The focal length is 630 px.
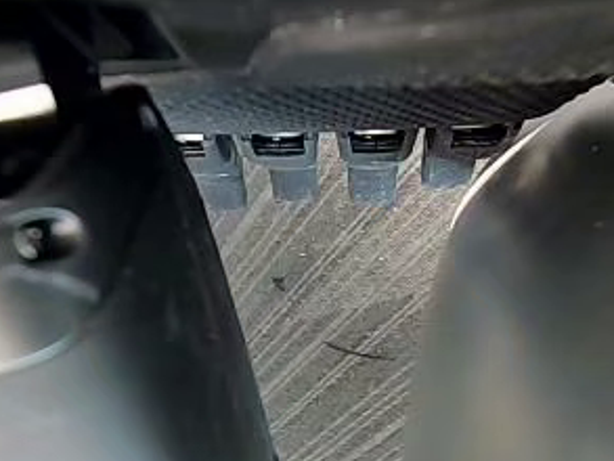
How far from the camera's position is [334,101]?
0.084 metres

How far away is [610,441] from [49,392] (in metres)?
0.049

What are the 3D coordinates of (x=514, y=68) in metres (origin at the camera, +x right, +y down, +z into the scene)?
(0.020, -0.016, 0.063)

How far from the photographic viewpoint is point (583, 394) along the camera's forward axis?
2.38 inches

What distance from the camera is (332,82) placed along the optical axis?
0.067 m

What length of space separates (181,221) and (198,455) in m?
0.021

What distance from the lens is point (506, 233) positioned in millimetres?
91

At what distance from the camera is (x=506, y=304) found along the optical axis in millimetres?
78

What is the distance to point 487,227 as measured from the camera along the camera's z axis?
0.095 meters

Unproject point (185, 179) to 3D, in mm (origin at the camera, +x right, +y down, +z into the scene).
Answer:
(-11, -5, 61)

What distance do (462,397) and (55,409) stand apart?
44 millimetres

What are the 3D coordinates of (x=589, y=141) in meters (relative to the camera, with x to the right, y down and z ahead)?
(0.047, -0.015, 0.106)

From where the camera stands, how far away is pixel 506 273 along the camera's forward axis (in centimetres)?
8.3

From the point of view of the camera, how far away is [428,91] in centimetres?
8.4

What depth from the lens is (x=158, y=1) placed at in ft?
0.171
